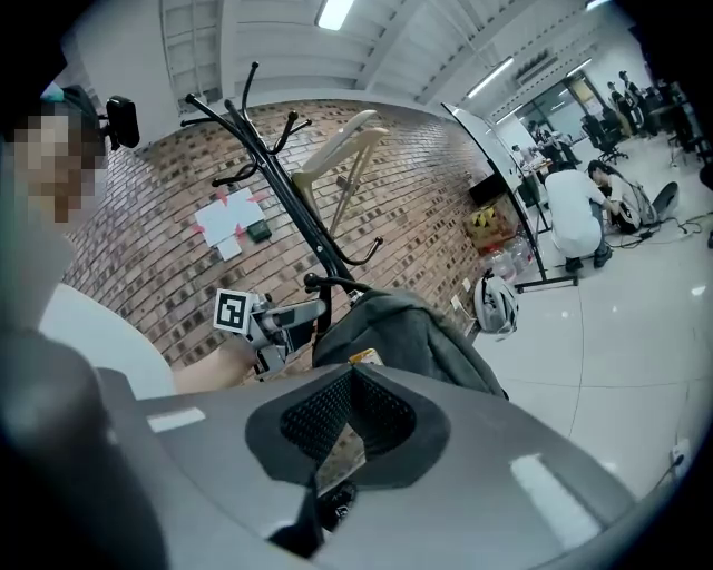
The spot at pixel (233, 216) appears at a camera distance of 65.8cm.
The camera is separated from the spot at pixel (344, 233) by 87.5cm.
The 3D distance between the spot at pixel (412, 182) and the spot at pixel (233, 216) comes to 127.0cm.
From the lens, the spot at pixel (470, 305) is about 124.9cm away.
The spot at pixel (237, 168) appears at a camera distance of 68.9cm.
The distance from the camera to the spot at pixel (316, 143) comes out to 90.7cm.
Seen from the camera, the spot at pixel (448, 154) lies further off than the spot at pixel (412, 182) by about 45.1cm.
